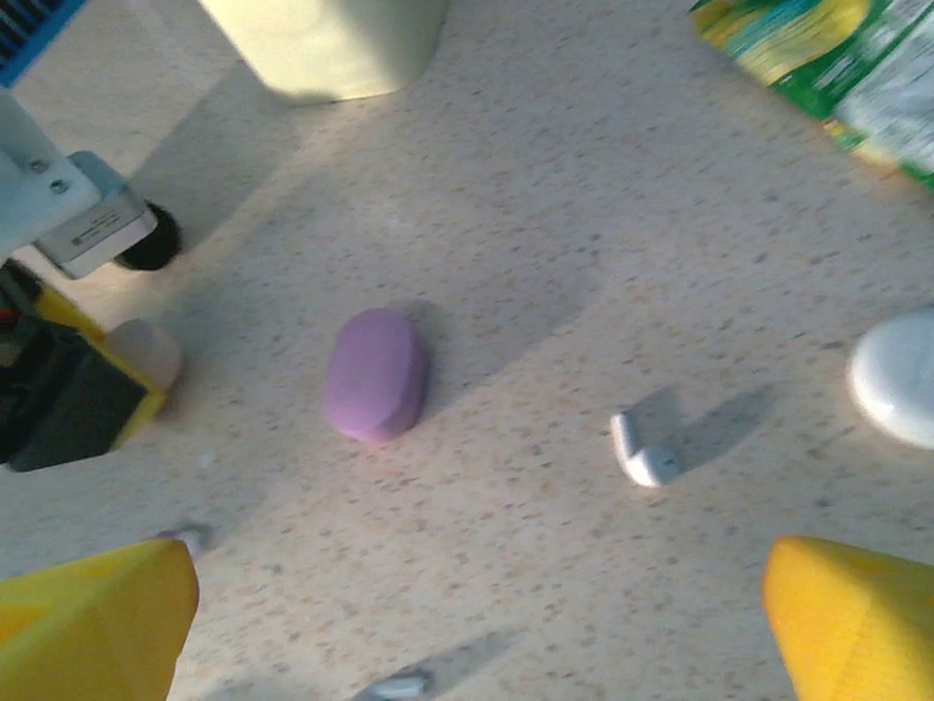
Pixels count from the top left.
Cutting the photo along a vertical line between the white earbud at (650, 466) and the green packet at (851, 62), which half, left or right, would the white earbud at (650, 466) end up in? Answer in JSON.
Answer:
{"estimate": "left"}
Compared with the white earbud at (650, 466), does the green packet at (851, 62) have more room between it and the photo's bottom edge? Answer in JSON.
Answer:
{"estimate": "yes"}
Suppose the robot is aiming for the white earbud at (650, 466) but is positioned above the green packet at (851, 62) by mistake. To fix this, should it move left or right? Answer in JSON.
Answer:
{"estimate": "left"}
